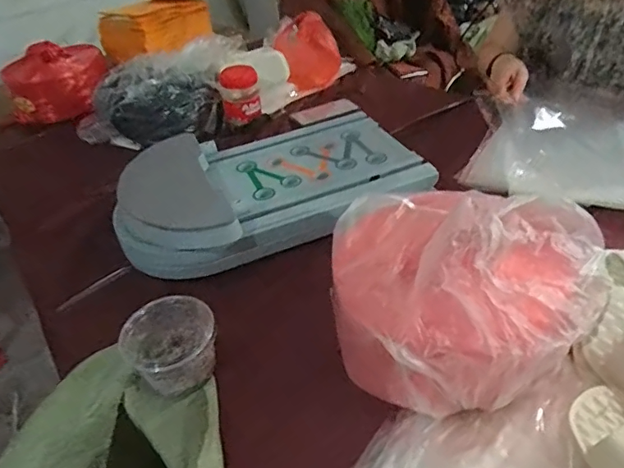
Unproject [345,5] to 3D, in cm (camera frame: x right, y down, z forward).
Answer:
(12.1, -83.6, 186.3)

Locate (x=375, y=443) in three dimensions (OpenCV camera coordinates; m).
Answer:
(0.068, 0.225, 0.547)

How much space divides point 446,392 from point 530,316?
0.372ft

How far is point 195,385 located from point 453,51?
1.67m

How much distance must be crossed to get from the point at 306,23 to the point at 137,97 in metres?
0.47

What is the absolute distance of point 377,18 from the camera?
1.96 metres

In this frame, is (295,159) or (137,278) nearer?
(137,278)

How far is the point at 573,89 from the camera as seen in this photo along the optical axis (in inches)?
41.05

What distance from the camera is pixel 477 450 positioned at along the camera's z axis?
0.52 m

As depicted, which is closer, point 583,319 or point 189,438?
point 583,319

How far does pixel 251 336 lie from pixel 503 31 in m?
0.88

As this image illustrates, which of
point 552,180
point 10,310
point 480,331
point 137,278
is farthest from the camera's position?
point 10,310

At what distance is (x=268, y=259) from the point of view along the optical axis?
0.80m

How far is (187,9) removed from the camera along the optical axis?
54.85 inches

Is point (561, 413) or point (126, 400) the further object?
point (126, 400)

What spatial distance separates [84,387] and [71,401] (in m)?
0.02

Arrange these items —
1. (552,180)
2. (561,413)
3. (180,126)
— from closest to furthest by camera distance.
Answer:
(561,413), (552,180), (180,126)

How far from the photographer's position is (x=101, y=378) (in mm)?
633

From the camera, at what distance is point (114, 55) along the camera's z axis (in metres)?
1.41

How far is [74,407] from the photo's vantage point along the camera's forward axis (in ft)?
2.03

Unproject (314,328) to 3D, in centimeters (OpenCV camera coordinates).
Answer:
(0.3, 12.5, 67.6)

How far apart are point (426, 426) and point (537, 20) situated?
0.90 meters

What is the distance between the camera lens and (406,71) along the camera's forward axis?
180.3 centimetres
